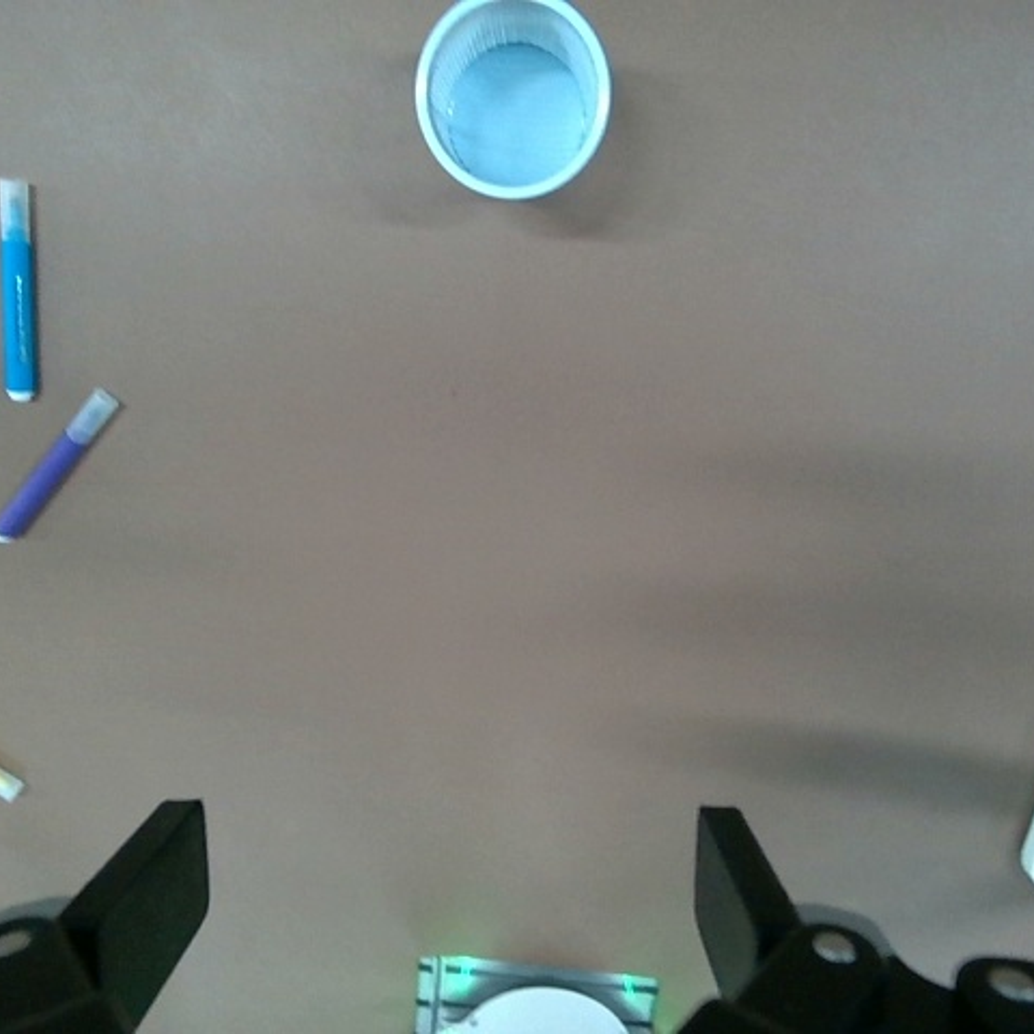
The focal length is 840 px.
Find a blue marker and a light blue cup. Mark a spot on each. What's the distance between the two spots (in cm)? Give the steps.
Blue marker: pixel (16, 194), depth: about 49.7 cm
Light blue cup: pixel (513, 76), depth: about 46.4 cm
Gap across the image: about 30.4 cm
Depth gap = 49.7 - 46.4 = 3.3 cm
Distance = sqrt(gap across the image^2 + depth gap^2) = sqrt(30.4^2 + 3.3^2) = 30.6 cm
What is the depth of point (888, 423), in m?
0.524
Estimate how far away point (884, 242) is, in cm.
49.0
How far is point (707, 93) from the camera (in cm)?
46.9
